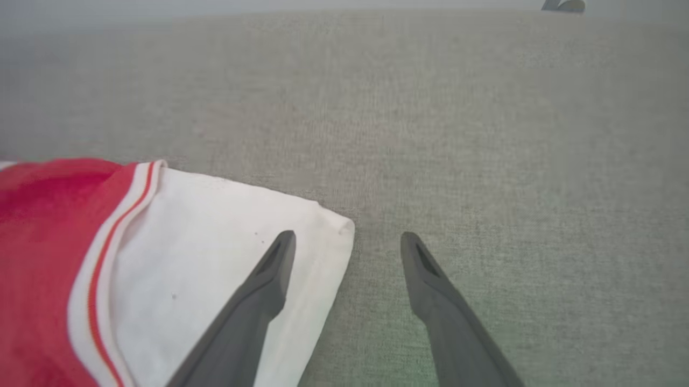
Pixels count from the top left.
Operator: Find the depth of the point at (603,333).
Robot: ~4.6 in
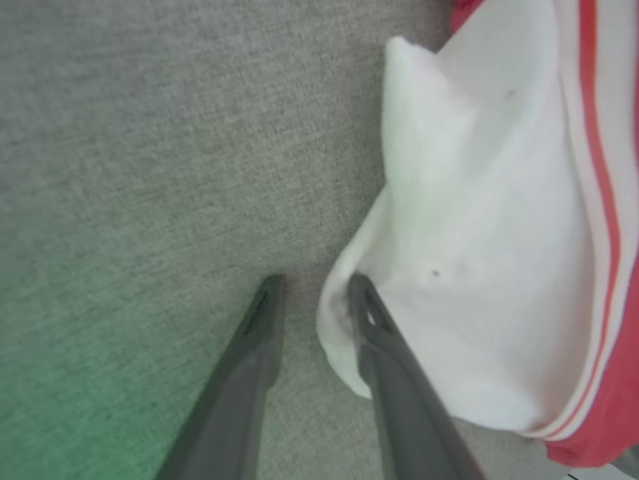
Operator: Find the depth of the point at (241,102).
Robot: ~3.1 in
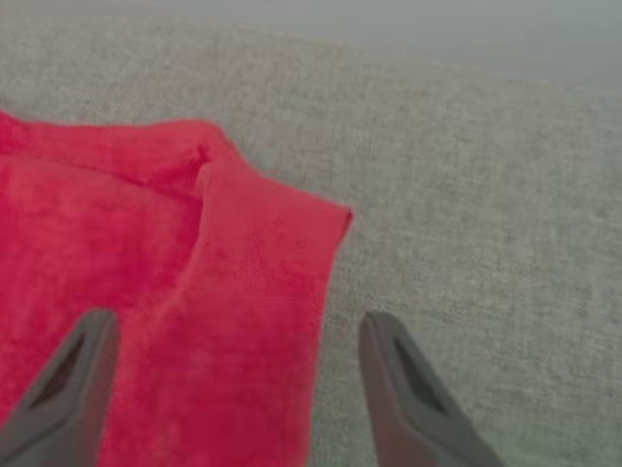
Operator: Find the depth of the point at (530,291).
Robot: ~6.3 in
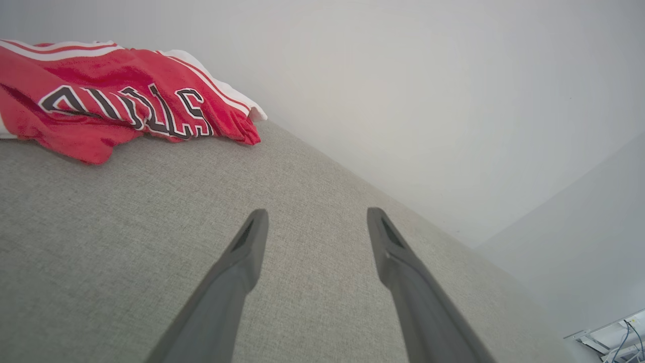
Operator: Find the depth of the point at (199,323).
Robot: ~2.3 in
